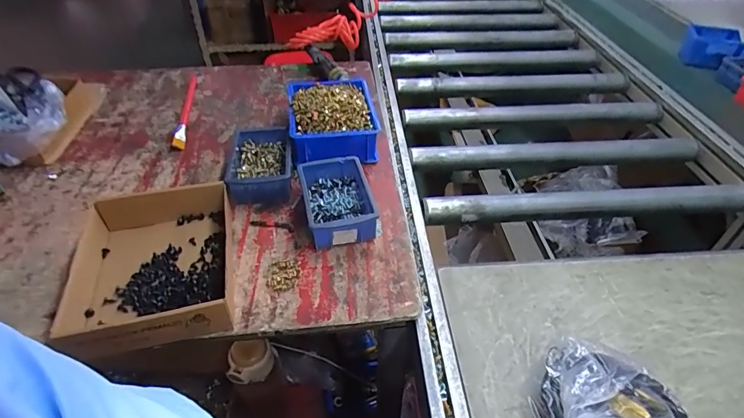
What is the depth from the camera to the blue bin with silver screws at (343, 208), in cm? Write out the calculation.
Opposite edges: (331, 158), (348, 244)
True size across the view ~ 12.7 cm
Size in pixels = sqrt((348 - 331)**2 + (244 - 158)**2) = 88 px
Focal length ~ 420 px
Depth = focal length * true size / size in pixels = 420 * 12.7 / 88 = 60.6 cm
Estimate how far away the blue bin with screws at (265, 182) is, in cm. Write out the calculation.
Opposite edges: (258, 129), (258, 203)
True size across the view ~ 12.0 cm
Size in pixels = 203 - 129 = 74 px
Depth = focal length * true size / size in pixels = 420 * 12.0 / 74 = 68.1 cm
